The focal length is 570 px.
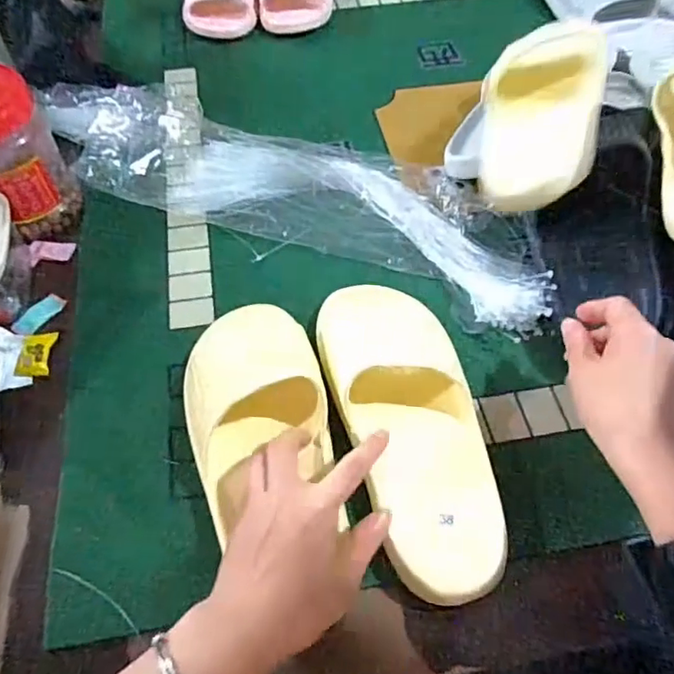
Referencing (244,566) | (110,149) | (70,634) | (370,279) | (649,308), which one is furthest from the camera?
(110,149)

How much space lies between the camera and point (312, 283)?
532 millimetres

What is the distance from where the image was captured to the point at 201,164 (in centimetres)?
58.0

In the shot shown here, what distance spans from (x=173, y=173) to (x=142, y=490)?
325 mm

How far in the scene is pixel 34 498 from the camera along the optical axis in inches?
16.31

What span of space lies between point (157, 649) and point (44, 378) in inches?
10.67

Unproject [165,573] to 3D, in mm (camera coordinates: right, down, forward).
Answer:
(-115, 159, 380)

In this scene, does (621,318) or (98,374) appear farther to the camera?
(98,374)

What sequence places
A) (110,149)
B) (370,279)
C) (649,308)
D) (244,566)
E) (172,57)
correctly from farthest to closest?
1. (172,57)
2. (110,149)
3. (370,279)
4. (649,308)
5. (244,566)

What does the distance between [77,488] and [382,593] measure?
0.233 metres

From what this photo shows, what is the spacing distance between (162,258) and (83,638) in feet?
1.054

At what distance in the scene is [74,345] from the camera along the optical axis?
1.583 feet

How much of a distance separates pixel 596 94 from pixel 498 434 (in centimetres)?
30.0

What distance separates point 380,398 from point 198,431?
0.446 feet

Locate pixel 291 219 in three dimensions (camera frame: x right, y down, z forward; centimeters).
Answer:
(-4.5, -11.5, 55.3)

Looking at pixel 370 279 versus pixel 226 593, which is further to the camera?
pixel 370 279

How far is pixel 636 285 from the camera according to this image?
1.477 feet

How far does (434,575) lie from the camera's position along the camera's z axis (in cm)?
36.2

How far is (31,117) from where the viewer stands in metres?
0.505

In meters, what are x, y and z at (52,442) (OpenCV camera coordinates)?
(-0.220, 0.082, 0.439)

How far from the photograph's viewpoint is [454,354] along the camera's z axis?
0.455m

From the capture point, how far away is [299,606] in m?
0.298

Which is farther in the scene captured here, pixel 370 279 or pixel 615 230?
pixel 370 279
